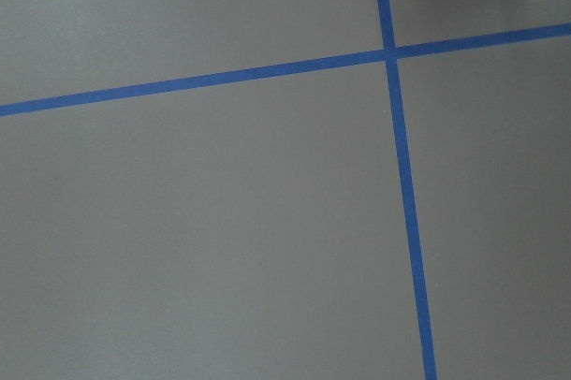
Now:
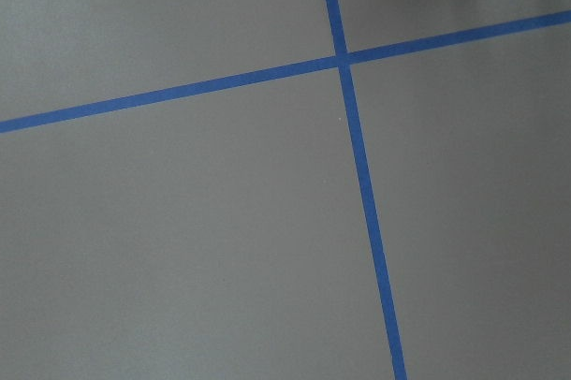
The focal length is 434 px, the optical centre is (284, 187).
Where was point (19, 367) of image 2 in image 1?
[56, 336]
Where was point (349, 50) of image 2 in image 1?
[397, 44]
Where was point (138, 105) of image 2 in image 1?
[186, 88]
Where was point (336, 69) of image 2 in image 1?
[383, 63]
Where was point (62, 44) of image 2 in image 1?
[116, 25]
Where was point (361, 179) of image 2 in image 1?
[402, 172]
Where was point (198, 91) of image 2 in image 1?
[246, 77]
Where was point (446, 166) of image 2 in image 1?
[488, 164]
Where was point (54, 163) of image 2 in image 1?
[102, 140]
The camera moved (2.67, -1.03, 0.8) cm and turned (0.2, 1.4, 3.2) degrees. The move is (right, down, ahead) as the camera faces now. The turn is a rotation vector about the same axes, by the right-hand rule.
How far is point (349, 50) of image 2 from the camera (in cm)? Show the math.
In image 1: (397, 44)
Lens distortion: small
With the camera's turn undone = (397, 44) rotated by (-0.2, -1.4, -3.2) degrees = (378, 41)
Parallax in x = 378 - 349 = 29 px
Pixels from centre = 378 - 284 = 94 px
Depth = (focal length * move right - pixels from centre * move ahead) / parallax = (434 * 2.67 - 94 * 0.8) / 29 = (1158.78 - 75.2) / 29 = 1083.58 / 29 = 37.4 cm
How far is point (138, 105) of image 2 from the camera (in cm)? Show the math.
In image 1: (186, 88)
Lens distortion: small
With the camera's turn undone = (186, 88) rotated by (-0.2, -1.4, -3.2) degrees = (170, 95)
Parallax in x = 170 - 138 = 32 px
Pixels from centre = 170 - 284 = -114 px
Depth = (focal length * move right - pixels from centre * move ahead) / parallax = (434 * 2.67 - (-114) * 0.8) / 32 = (1158.78 - (-91.2)) / 32 = 1249.98 / 32 = 39.1 cm
